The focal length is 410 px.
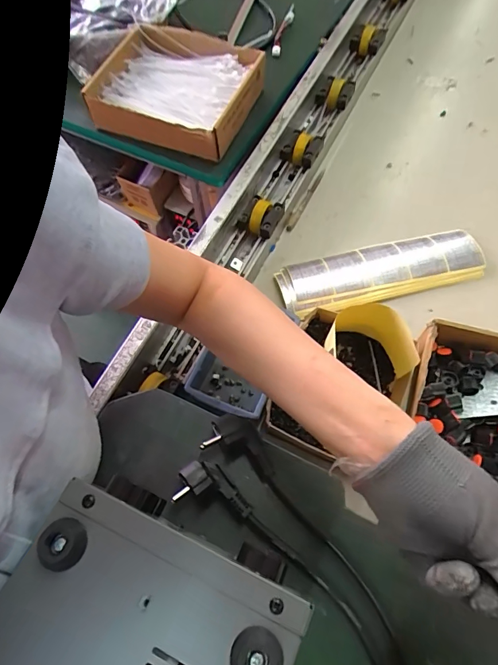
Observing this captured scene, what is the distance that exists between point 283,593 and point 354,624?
0.178m

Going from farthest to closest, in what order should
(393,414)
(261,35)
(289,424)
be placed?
(261,35) → (289,424) → (393,414)

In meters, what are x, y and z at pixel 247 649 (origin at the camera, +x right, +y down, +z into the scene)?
(-0.001, 0.157, 0.204)

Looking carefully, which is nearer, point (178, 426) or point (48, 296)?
point (48, 296)

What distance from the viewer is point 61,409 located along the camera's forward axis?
0.281 meters

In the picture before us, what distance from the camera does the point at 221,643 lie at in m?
0.206

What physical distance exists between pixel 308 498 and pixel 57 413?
0.788 feet

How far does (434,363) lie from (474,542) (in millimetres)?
309

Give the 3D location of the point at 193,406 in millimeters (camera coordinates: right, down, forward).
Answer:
(-59, 78, 432)

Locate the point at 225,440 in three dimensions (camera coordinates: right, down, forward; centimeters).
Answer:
(-2.2, 10.1, 38.1)

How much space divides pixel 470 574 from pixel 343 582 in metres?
0.161

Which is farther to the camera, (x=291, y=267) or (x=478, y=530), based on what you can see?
(x=291, y=267)

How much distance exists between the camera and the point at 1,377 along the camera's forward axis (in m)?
0.227

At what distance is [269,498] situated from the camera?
0.389 metres

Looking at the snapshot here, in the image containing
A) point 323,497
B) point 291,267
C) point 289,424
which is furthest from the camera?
point 291,267

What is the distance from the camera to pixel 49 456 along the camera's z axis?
0.270 m

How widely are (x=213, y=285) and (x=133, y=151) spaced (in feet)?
1.246

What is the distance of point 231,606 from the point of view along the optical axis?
213 millimetres

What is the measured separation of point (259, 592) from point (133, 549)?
0.072 meters

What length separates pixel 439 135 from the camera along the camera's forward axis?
811mm

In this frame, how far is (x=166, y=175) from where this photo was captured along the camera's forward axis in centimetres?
78.6

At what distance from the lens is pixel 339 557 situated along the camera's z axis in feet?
1.195
